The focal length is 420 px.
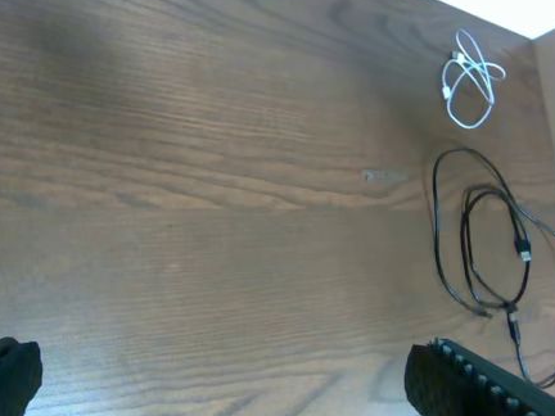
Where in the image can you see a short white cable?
(472, 84)

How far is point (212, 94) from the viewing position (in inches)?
16.74

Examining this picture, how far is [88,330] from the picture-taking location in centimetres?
31.4

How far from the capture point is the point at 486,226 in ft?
2.235

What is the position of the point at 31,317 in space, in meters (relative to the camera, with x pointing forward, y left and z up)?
(0.291, 0.185, -0.083)

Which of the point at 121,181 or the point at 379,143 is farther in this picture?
the point at 379,143

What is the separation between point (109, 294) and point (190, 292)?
7.3cm

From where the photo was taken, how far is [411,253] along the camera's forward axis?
0.564 m

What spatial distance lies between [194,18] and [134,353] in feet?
1.097

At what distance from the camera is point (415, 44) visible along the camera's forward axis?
0.660 m

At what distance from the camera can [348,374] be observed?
466 millimetres

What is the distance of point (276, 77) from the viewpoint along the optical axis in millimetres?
482

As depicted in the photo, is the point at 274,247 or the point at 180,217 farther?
the point at 274,247

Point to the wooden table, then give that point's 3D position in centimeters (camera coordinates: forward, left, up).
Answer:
(134, 177), at (35.9, 12.7, 2.7)

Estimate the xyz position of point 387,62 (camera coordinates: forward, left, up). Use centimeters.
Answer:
(61.0, -15.1, 20.4)

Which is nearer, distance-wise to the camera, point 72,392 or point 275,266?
point 72,392

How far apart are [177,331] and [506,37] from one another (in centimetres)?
82.8

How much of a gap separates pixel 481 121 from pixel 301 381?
53.6 cm

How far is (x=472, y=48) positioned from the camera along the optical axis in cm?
76.0
